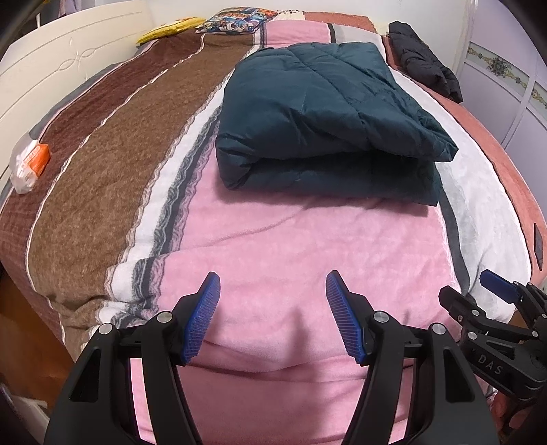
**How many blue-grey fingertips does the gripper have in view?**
There are two blue-grey fingertips.

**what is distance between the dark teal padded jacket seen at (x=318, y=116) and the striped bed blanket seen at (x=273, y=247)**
Estimated: 0.127 meters.

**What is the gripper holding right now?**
Nothing, it's empty

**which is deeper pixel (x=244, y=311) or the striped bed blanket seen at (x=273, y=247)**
Looks like the striped bed blanket seen at (x=273, y=247).

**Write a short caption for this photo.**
Open gripper facing a dark folded jacket on a striped bed

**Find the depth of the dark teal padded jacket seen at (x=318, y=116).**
It's roughly 0.155 meters from the lens.

